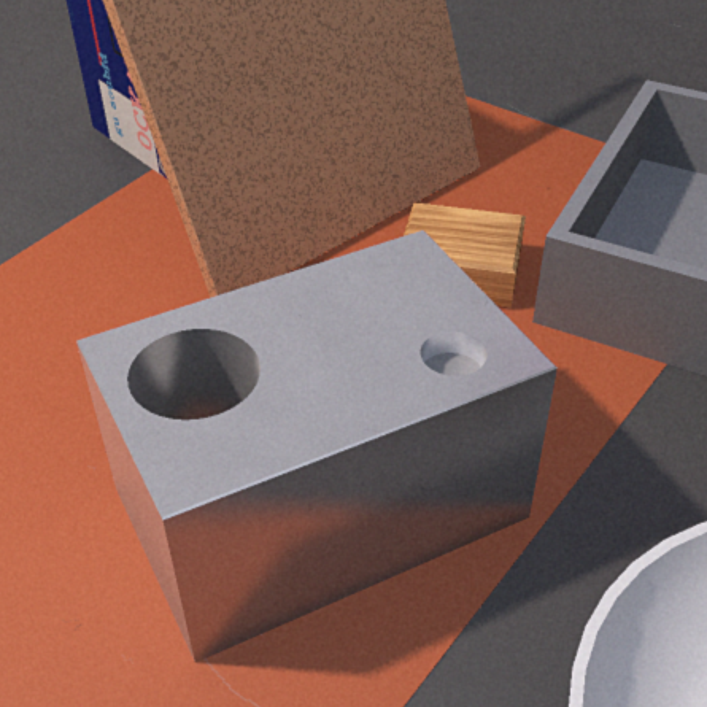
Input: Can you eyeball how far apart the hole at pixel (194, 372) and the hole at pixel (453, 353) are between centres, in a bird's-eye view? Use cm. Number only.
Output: 6.8
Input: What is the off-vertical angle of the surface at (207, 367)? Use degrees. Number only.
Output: 0
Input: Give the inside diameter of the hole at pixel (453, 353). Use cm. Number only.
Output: 1.7
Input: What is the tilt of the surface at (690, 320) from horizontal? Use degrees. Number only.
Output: 90
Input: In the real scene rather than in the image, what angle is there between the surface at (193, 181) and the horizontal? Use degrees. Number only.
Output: 68
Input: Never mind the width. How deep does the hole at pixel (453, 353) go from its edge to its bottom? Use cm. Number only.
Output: 0.8
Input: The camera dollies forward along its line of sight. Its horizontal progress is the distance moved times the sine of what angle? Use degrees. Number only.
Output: 48
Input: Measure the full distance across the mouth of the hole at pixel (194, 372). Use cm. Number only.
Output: 3.5
